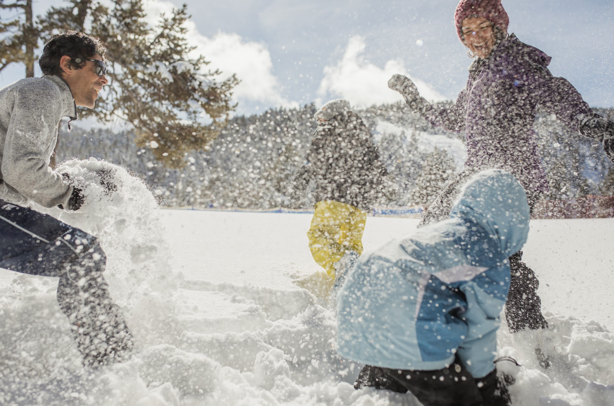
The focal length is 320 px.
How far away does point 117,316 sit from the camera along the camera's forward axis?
1494 mm

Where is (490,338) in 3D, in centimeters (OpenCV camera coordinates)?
(59, 44, 102)

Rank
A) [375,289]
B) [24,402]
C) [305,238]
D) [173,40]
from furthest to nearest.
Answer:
[173,40]
[305,238]
[24,402]
[375,289]

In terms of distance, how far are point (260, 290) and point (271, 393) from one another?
48.1 inches

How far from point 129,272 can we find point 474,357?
5.83 feet

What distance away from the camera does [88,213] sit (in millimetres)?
1656

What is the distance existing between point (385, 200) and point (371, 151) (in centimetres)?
45

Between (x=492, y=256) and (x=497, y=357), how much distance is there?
0.49 meters

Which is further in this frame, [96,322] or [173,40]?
[173,40]

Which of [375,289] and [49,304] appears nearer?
[375,289]

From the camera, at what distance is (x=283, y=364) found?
141 centimetres

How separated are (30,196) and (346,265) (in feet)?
5.89

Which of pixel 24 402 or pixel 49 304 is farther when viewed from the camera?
pixel 49 304

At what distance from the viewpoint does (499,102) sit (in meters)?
1.71

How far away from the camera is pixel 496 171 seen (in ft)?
3.73

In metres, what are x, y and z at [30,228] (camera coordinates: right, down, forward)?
(-1.22, 0.11, 1.40)

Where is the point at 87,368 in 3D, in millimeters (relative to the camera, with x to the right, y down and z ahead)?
(-929, 702, 1338)

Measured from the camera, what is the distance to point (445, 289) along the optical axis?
38.2 inches

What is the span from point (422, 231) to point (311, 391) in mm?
790

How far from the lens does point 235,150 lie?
71875 mm

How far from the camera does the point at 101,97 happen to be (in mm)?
8594

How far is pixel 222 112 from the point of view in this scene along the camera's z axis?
974cm

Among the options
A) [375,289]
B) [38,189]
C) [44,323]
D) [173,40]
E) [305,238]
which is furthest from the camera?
[173,40]
